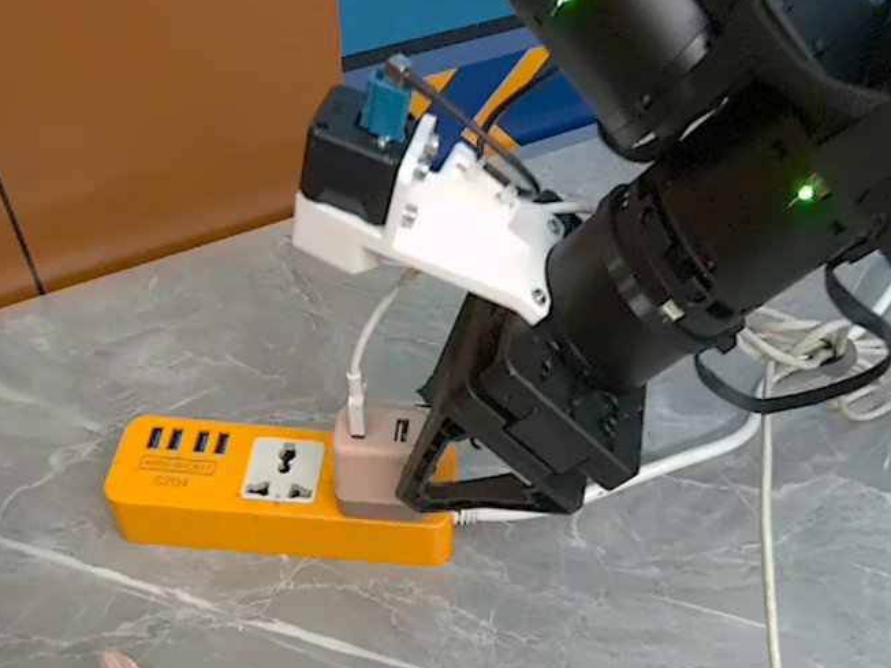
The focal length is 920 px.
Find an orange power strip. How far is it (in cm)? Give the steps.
Location: (213, 484)
Opposite edges: (274, 554), (286, 428)
Apparent size = sqrt((286 - 274)**2 + (554 - 428)**2) = 127 px
Actual size ~ 5.6 cm
Distance from the camera = focal length * actual size / apparent size = 920 * 5.6 / 127 = 40.6 cm
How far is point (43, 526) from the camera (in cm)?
43.4
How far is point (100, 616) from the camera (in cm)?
41.0
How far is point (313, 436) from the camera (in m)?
0.44
